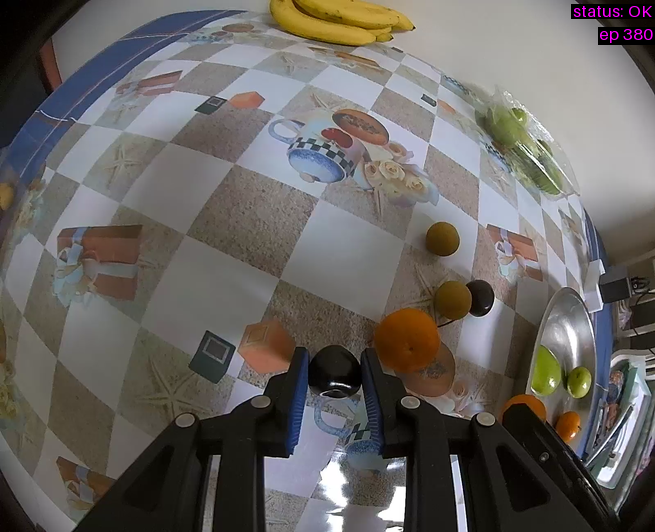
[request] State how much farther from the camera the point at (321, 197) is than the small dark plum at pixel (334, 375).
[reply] 0.048 m.
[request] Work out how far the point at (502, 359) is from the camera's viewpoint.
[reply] 0.176 m.
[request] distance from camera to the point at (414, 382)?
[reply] 0.151 m.
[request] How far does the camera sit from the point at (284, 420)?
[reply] 0.072 m.
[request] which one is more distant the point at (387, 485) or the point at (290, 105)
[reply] The point at (290, 105).
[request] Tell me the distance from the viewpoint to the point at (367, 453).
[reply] 0.133 m.
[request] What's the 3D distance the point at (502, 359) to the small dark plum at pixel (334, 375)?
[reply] 0.161 m.
